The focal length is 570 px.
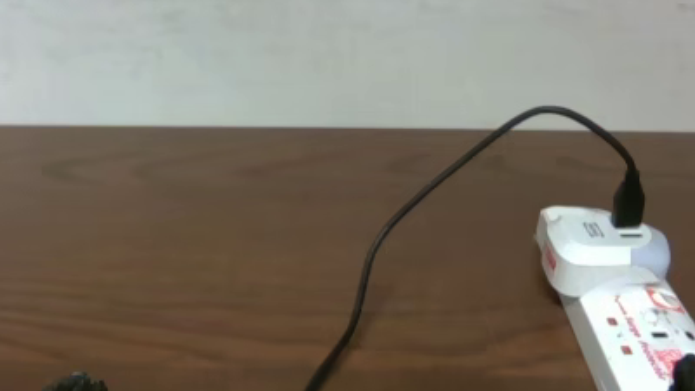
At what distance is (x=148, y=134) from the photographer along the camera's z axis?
0.620 metres

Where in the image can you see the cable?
[360, 306]

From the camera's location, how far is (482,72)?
58.9 cm

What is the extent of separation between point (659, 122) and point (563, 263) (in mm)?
385

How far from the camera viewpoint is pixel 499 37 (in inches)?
22.49

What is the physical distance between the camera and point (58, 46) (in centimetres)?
60.4

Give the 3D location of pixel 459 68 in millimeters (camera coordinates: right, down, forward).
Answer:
(117, -132, 589)

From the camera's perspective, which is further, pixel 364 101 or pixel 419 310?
pixel 364 101

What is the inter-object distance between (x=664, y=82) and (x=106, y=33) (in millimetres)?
582

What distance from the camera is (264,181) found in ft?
1.703

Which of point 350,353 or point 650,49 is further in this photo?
point 650,49

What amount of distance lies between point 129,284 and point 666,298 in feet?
1.119

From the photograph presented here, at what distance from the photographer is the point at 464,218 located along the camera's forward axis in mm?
451

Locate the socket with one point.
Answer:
[628,348]

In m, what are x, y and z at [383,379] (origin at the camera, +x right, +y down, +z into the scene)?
(0.020, 0.102, 0.309)

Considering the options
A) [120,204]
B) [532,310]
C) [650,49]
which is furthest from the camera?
[650,49]

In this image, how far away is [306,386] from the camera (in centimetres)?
30.7

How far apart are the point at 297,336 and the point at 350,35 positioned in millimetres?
346

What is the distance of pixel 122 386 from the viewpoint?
1.028 ft
